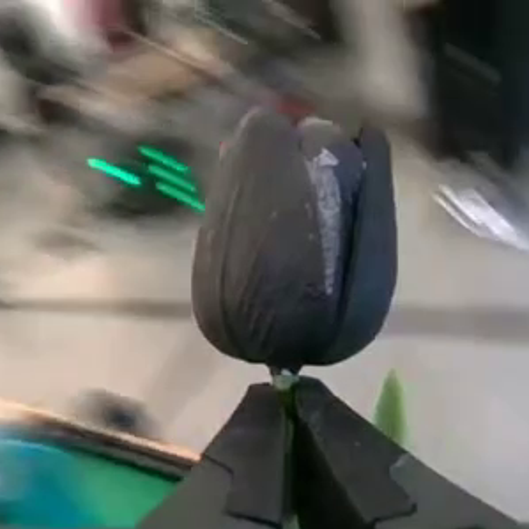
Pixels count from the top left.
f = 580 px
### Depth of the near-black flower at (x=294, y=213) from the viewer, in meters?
0.098m

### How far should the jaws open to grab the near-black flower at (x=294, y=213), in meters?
0.035m

